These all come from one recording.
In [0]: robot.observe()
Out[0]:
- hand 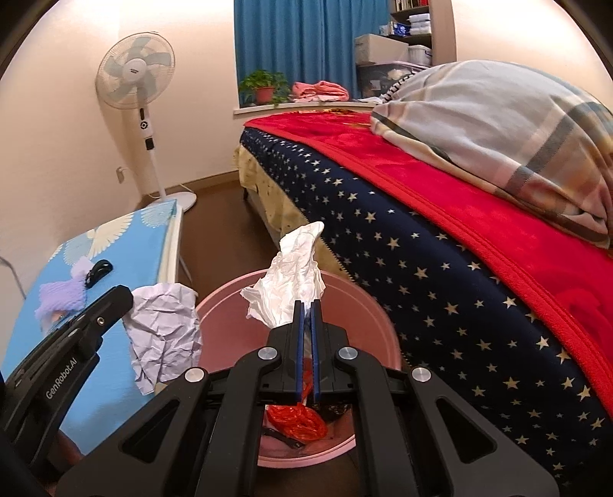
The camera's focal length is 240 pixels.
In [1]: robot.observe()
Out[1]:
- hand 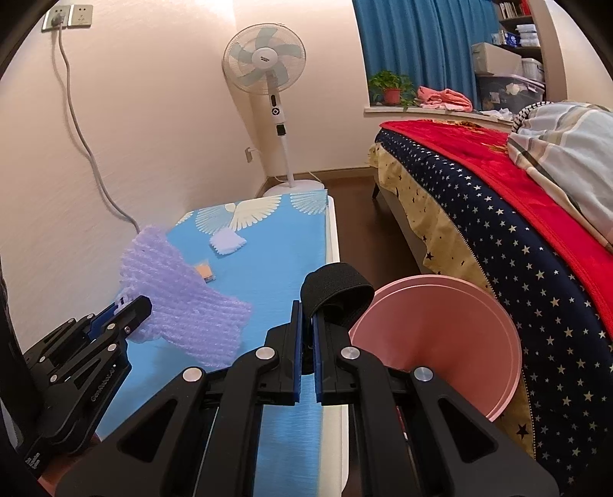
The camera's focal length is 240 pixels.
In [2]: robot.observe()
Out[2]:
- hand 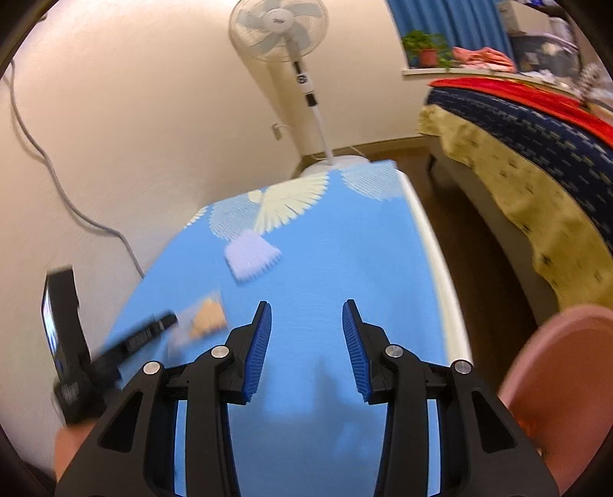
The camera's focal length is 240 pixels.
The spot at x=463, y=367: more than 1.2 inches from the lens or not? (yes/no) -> Yes
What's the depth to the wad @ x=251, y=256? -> 11.9 inches
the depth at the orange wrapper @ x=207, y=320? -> 9.5 inches
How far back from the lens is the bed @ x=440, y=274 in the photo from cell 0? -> 6.3 inches
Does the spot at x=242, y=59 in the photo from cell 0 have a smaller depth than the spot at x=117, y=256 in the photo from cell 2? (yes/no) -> No
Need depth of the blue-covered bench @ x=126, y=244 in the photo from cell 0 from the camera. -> 15.5 inches
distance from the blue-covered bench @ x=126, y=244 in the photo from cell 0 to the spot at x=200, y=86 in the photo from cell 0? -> 49.4 inches
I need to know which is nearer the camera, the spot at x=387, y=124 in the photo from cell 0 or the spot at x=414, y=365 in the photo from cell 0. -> The spot at x=414, y=365 in the photo from cell 0
